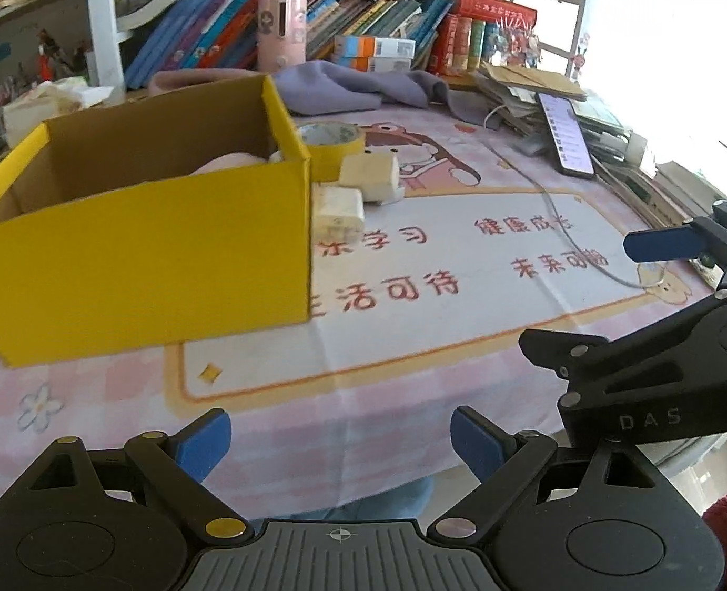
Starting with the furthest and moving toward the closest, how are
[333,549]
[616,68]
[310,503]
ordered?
[616,68] > [310,503] > [333,549]

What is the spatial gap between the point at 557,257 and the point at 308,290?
0.253m

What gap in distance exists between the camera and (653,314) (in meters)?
0.310

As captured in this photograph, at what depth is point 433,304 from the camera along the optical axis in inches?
11.24

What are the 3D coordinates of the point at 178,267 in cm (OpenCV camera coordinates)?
(-9.9, -1.6, 19.5)

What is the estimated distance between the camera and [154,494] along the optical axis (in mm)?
64

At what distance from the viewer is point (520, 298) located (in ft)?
0.987

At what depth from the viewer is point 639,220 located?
455mm

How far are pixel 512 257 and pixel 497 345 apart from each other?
11.2 cm

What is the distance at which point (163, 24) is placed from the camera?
1.676ft

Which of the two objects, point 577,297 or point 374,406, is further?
point 577,297

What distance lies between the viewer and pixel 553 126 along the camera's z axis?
525mm

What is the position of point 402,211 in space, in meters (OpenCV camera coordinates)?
(0.038, -0.082, 0.375)

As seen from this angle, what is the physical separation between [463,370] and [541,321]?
0.293 ft

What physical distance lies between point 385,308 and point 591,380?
17.3 centimetres

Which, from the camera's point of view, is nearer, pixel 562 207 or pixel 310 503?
pixel 310 503

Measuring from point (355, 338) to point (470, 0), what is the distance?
802 mm

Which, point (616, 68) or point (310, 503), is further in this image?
point (616, 68)

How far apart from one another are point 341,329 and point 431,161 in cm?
30.0

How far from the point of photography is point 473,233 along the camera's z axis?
0.360 m

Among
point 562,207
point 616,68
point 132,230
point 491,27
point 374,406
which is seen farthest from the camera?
point 616,68

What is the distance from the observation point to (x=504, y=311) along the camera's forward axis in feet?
0.943

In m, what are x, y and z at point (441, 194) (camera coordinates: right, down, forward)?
(0.085, -0.109, 0.409)
